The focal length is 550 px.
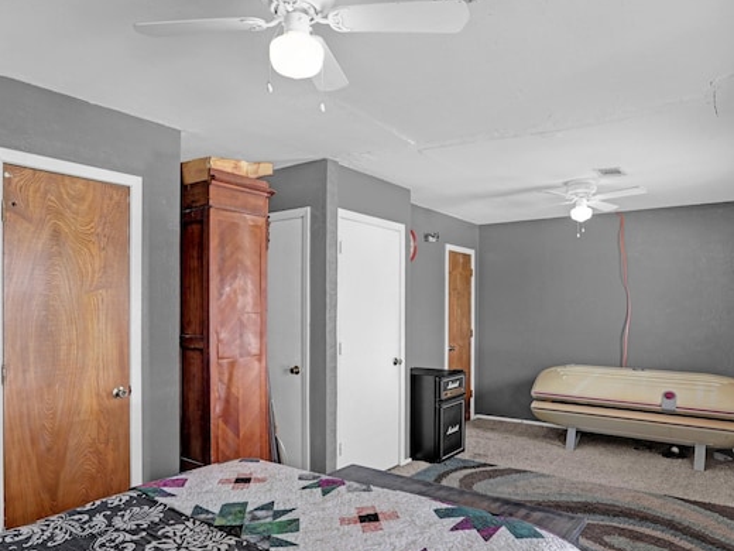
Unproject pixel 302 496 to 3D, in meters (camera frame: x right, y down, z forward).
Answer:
(-0.25, 0.87, 2.12)

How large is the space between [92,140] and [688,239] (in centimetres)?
556

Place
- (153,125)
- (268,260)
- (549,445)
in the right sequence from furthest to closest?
(549,445) > (268,260) > (153,125)

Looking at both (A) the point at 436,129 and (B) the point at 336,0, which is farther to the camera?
(A) the point at 436,129

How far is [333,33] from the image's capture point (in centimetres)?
226

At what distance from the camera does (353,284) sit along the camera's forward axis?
14.3 ft

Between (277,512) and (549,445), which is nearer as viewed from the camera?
(277,512)

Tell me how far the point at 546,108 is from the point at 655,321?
3.81m

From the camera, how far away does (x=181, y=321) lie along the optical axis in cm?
355

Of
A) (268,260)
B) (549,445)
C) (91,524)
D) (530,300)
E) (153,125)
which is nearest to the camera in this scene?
(91,524)

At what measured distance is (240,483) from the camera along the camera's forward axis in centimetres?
227

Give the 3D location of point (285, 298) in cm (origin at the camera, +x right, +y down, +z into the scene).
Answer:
(-64, 19, 428)

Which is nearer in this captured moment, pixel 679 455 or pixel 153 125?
pixel 153 125

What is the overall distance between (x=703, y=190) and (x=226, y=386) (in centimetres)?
449

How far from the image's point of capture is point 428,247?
5.98 metres

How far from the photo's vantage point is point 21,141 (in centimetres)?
269

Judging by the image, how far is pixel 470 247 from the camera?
6.89 meters

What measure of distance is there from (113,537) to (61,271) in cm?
153

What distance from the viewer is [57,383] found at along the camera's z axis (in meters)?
2.75

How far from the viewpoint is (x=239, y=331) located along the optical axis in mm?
3528

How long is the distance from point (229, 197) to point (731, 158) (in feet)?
11.7

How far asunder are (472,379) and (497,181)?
9.73 feet

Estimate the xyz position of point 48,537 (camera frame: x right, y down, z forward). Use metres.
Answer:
(-1.04, 0.86, 1.76)
